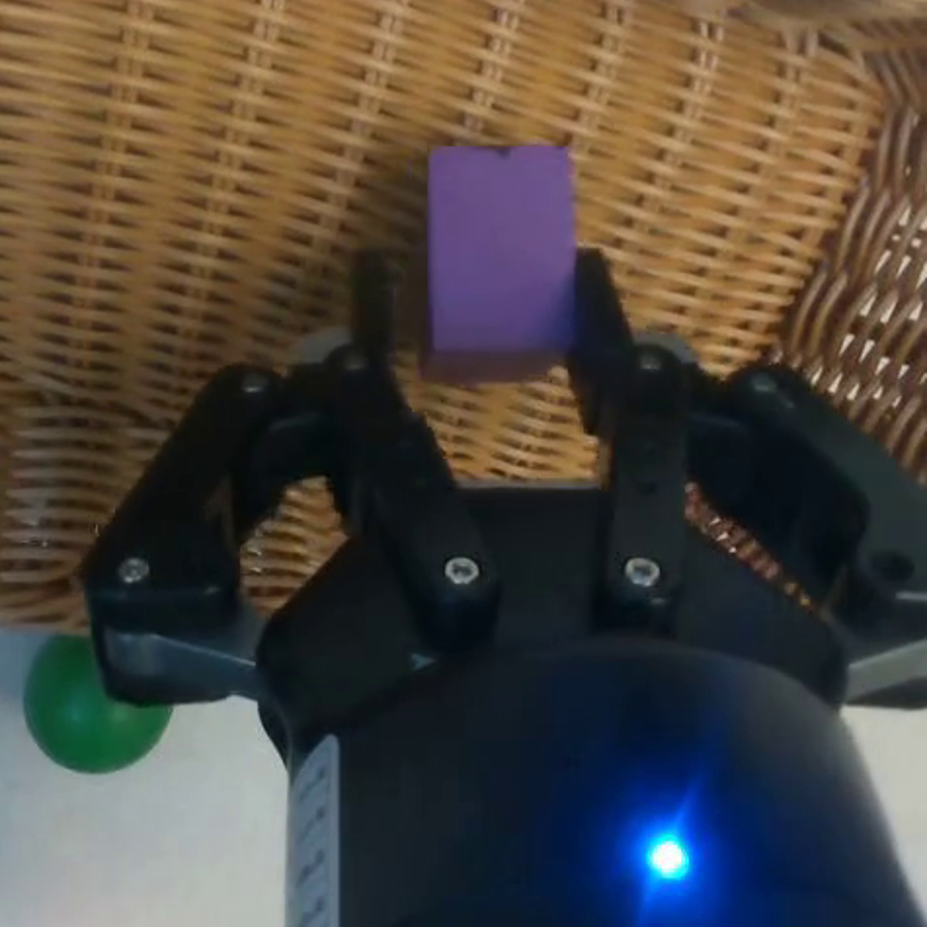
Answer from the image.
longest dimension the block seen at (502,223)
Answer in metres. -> 0.045 m
